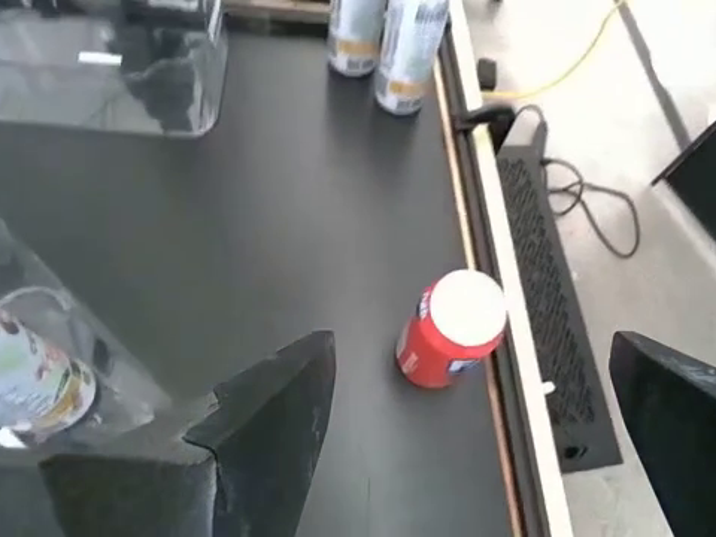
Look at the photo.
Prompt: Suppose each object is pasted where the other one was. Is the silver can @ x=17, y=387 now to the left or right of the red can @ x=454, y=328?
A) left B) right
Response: B

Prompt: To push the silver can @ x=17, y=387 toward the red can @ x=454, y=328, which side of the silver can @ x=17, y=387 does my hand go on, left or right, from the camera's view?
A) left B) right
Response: A

